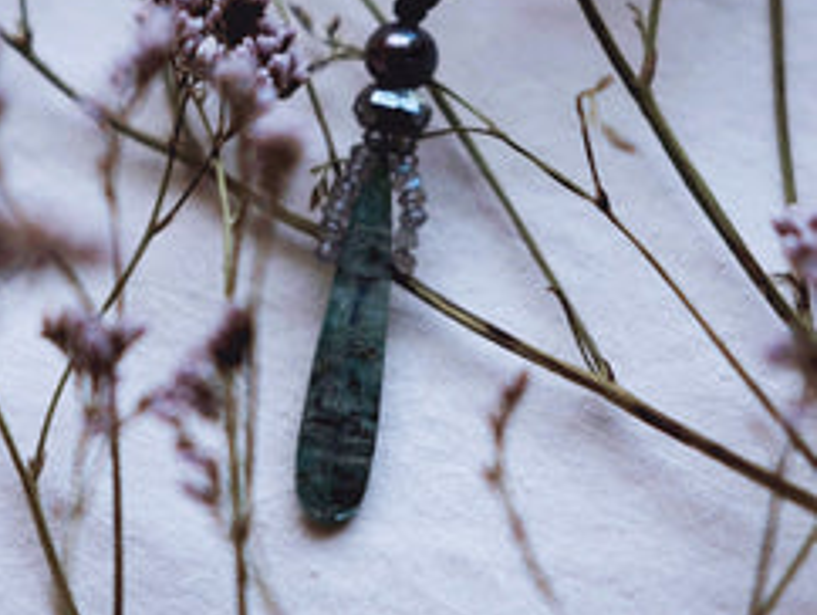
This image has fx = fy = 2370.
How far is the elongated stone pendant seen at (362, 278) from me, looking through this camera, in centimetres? 27.1 centimetres.
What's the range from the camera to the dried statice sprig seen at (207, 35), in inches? 10.2 inches.
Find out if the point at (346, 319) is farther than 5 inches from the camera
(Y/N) Y.
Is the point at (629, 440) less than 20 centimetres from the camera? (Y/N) N.
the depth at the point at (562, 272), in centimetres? 27.9 centimetres.
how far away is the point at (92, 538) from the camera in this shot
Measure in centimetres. 26.1 centimetres.
